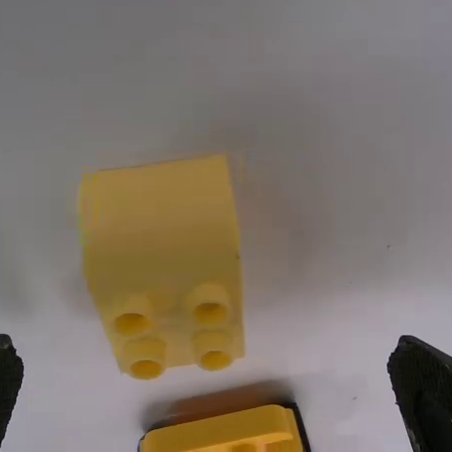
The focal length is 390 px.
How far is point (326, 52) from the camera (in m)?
0.074
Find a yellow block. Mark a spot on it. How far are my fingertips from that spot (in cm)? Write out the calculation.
Where the fingertips would meet: pixel (203, 358), depth ≈ 9.5 cm
Yellow block: pixel (266, 427), depth ≈ 12.5 cm
Forward = object depth - fingertip depth = 12.5 - 9.5 = 3.0 cm
Right of the fingertips ≈ 2.1 cm
Down from the fingertips ≈ 3.4 cm
Distance = sqrt(forward^2 + right^2 + down^2) = sqrt(3.0^2 + 2.1^2 + 3.4^2) = 5.0 cm
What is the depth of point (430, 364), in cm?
7.9
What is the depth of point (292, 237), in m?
0.101
